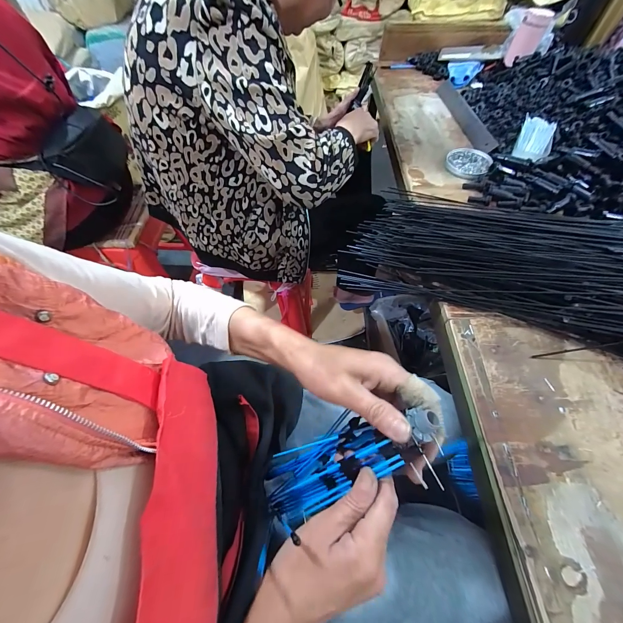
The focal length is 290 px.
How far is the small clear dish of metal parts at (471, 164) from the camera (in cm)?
59.5
